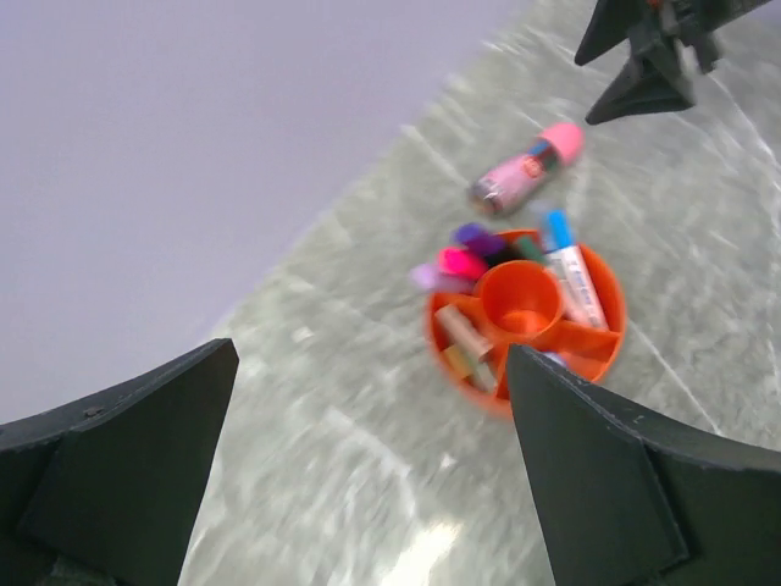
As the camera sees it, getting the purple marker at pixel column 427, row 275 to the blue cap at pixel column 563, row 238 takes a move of 4 inches right, 1 inch up and 1 inch forward.
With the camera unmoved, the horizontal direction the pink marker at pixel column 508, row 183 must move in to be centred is left.
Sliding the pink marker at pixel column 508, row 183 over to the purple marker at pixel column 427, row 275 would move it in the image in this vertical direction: down.
